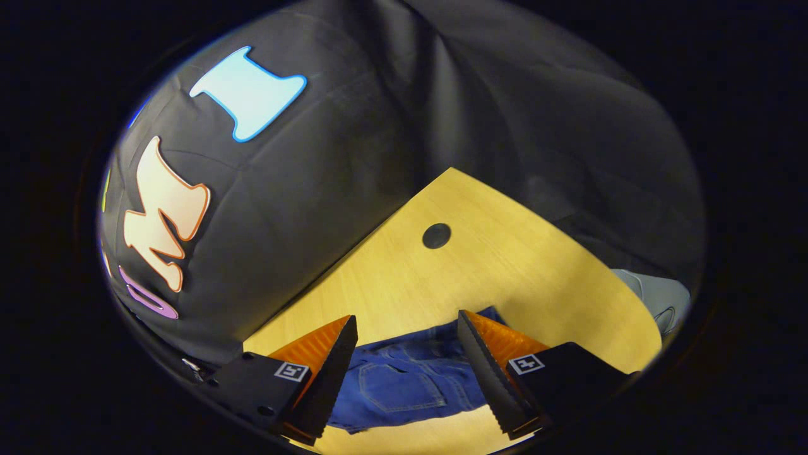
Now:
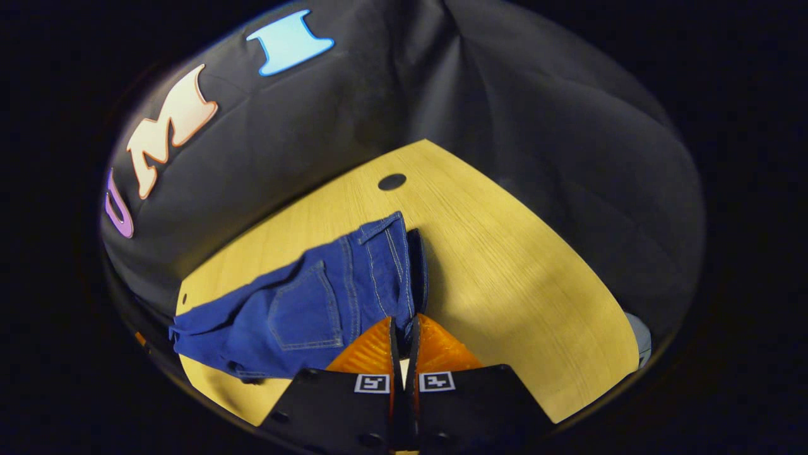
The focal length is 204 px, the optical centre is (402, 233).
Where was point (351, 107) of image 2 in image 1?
[361, 155]
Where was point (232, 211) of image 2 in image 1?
[276, 287]
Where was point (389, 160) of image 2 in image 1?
[423, 204]
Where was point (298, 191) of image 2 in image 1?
[339, 255]
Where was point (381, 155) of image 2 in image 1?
[412, 197]
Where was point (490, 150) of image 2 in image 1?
[513, 154]
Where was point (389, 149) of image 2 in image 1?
[418, 189]
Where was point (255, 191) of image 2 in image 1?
[293, 265]
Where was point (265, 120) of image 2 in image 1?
[272, 195]
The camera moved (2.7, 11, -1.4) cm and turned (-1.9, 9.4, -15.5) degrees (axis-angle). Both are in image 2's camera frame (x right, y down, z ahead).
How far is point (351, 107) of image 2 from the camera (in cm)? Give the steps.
Match in image 1: (361, 155)
Lens distortion: too large to triangulate
Estimated depth ≈ 35.7 cm
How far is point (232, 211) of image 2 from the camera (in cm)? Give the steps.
Match in image 1: (276, 287)
Lens distortion: too large to triangulate
Estimated depth ≈ 39.9 cm
